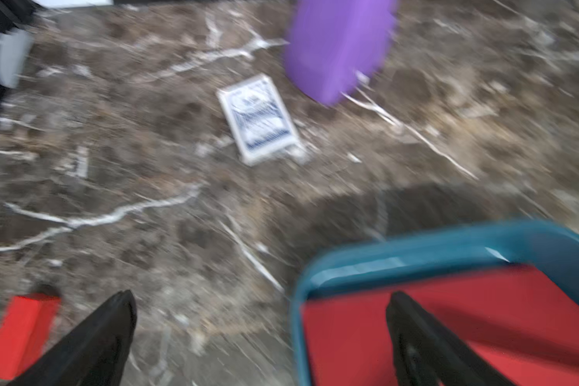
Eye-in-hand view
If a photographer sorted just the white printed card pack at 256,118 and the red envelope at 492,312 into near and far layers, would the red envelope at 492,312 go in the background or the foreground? The foreground.
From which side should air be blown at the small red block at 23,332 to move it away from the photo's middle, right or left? Right.
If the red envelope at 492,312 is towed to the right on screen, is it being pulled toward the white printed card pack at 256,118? No.
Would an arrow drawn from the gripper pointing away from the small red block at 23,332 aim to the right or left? Right.
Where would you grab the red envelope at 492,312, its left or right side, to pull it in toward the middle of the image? Left.
